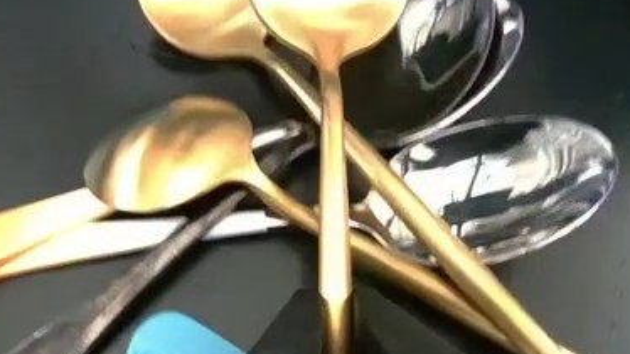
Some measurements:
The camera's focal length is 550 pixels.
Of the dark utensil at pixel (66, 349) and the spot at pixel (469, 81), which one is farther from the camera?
The spot at pixel (469, 81)
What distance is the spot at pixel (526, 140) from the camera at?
12.1 centimeters
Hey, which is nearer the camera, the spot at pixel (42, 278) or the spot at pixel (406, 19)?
The spot at pixel (42, 278)
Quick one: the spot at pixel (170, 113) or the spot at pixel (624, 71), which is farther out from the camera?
The spot at pixel (624, 71)
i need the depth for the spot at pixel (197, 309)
11.3 centimeters
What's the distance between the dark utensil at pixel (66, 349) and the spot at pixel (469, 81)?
10.3 centimeters
